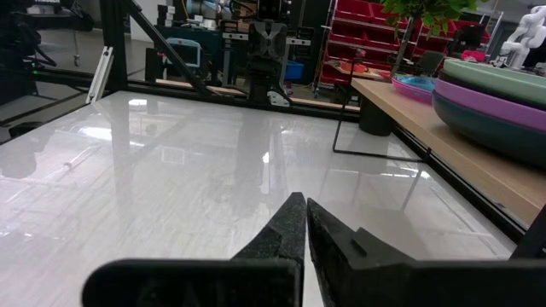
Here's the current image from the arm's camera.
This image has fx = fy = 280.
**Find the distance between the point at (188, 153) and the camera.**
roughly 444 millimetres

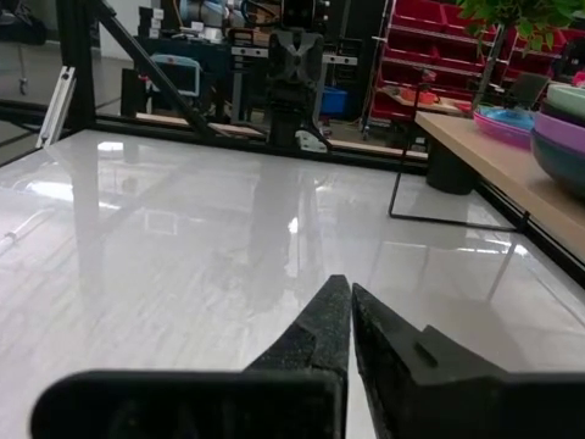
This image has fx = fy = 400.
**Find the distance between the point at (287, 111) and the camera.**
roughly 702 millimetres

